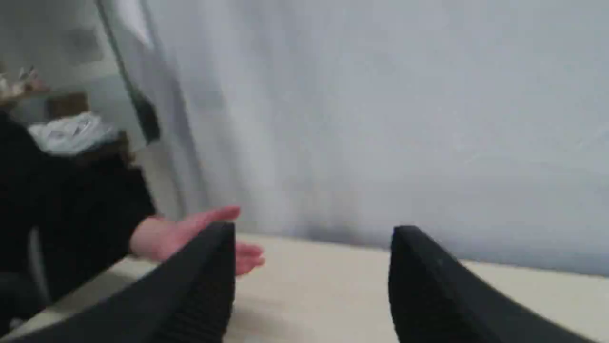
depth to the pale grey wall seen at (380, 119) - 74.2 centimetres.
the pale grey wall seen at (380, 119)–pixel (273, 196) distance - 30.2 centimetres.
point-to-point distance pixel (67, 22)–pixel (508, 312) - 234.8 centimetres.
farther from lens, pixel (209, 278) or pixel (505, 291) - Pixel (505, 291).
